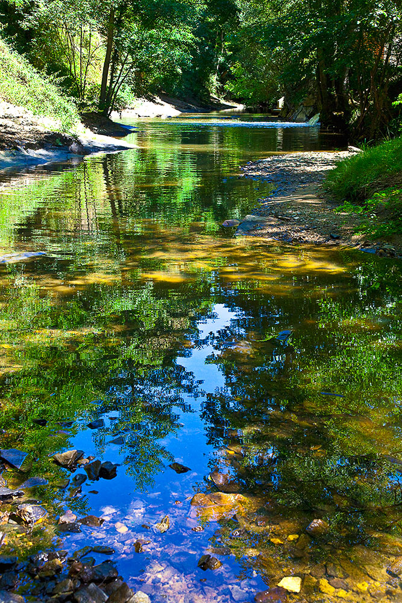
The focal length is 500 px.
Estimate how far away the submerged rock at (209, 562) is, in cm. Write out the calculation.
Endpoints: (197, 564), (222, 564)
Physical size ≈ 9.3 cm
Size in the image = 222 − 197 = 25 px
Depth = focal length × physical size ÷ size in the image = 500 × 9.3 ÷ 25 = 186.0 cm
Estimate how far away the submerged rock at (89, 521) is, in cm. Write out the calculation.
Endpoints: (79, 519), (102, 523)
Physical size ≈ 9.5 cm
Size in the image = √((102 − 79)² + (523 − 519)²) = 23 px
Depth = focal length × physical size ÷ size in the image = 500 × 9.5 ÷ 23 = 206.5 cm
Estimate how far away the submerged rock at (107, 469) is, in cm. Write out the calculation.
Endpoints: (109, 461), (106, 479)
Physical size ≈ 8.5 cm
Size in the image = √((109 − 106)² + (479 − 461)²) = 18 px
Depth = focal length × physical size ÷ size in the image = 500 × 8.5 ÷ 18 = 236.1 cm
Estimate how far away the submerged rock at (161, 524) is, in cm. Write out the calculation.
Endpoints: (156, 528), (168, 516)
Physical size ≈ 6.9 cm
Size in the image = √((168 − 156)² + (528 − 516)²) = 17 px
Depth = focal length × physical size ÷ size in the image = 500 × 6.9 ÷ 17 = 202.9 cm
